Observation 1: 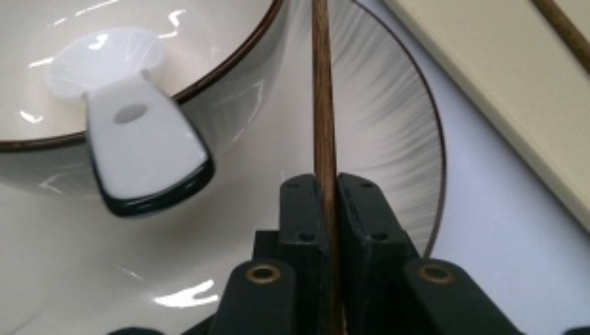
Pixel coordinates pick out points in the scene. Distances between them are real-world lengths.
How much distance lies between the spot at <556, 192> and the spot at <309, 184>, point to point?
10.8 cm
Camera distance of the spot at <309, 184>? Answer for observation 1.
9.7 cm
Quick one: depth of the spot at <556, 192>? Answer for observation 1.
15.2 cm
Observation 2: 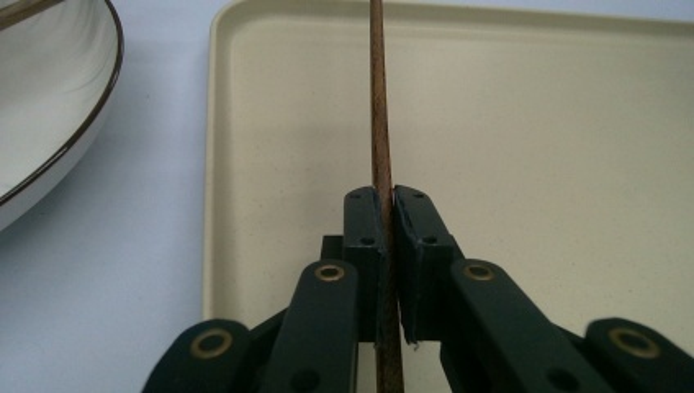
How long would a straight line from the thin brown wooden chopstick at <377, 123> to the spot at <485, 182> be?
6.6 cm
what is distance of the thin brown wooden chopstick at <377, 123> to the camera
11.8 cm
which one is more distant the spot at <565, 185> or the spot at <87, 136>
the spot at <565, 185>
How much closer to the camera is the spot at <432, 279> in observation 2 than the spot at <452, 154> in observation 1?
8.9 cm
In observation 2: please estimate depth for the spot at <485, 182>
15.5 cm
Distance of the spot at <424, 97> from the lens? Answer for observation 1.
14.3 cm
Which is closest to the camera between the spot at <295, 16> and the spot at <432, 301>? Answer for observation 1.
the spot at <432, 301>
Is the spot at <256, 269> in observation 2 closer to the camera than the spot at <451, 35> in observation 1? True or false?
true
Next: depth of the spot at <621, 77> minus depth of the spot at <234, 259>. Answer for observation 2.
10.7 cm
